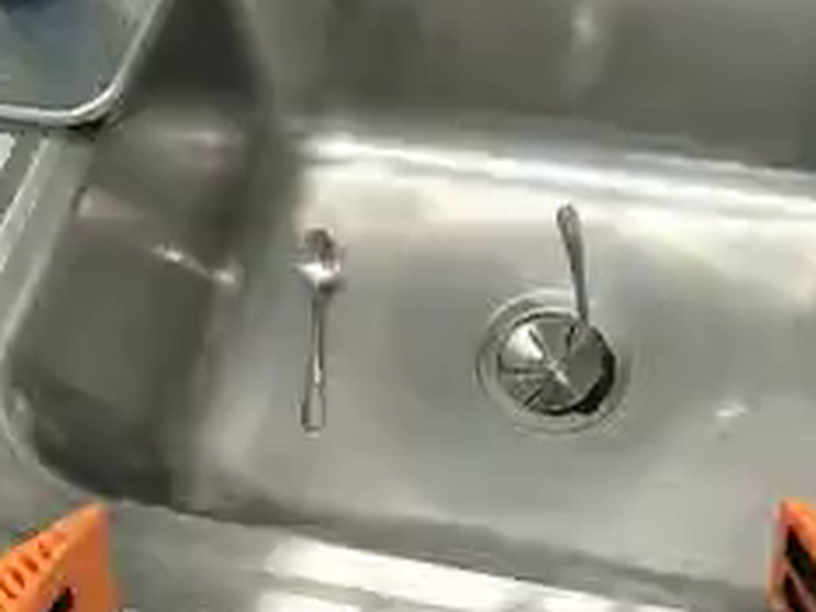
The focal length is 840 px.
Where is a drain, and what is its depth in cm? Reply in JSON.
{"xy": [548, 361], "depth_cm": 62.8}
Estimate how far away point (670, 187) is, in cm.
66.3
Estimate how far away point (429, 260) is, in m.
0.663
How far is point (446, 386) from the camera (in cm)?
62.2
